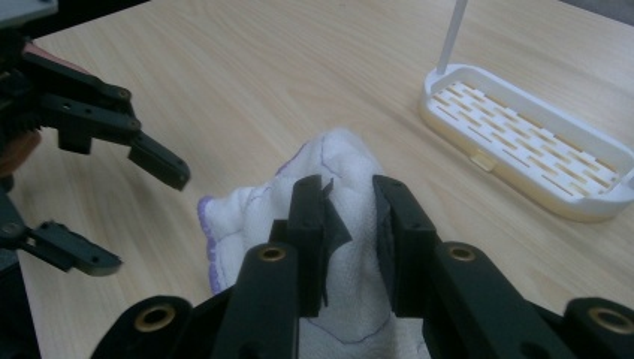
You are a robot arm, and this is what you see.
Estimate the camera's range to the spot at pixel (81, 280). [inches] 8
What is the true 3D distance from the spot at pixel (123, 250) to the spot at pixel (551, 21) (inches)? 19
Could you estimate how much farther the spot at pixel (343, 60) is from the camera than the spot at pixel (123, 250) (inches)? 5
Please tell me the depth of the spot at pixel (453, 59) as seen from the camera. [inches] 13
